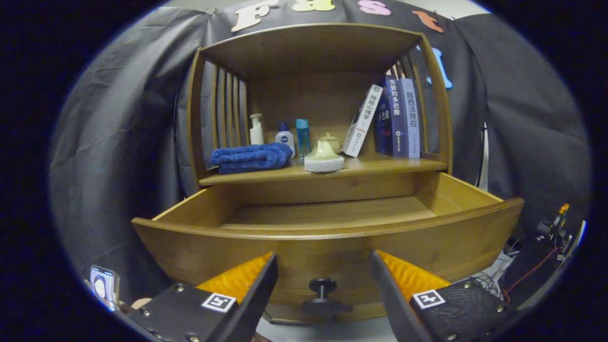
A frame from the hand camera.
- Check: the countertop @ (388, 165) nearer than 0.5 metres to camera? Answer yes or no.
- yes
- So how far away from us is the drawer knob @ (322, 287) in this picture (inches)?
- 5.0 inches
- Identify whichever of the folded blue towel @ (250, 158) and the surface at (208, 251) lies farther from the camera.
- the folded blue towel @ (250, 158)
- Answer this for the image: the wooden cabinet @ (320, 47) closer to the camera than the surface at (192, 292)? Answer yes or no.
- no
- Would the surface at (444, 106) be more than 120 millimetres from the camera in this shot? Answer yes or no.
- yes
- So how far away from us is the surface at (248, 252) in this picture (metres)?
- 0.147 metres
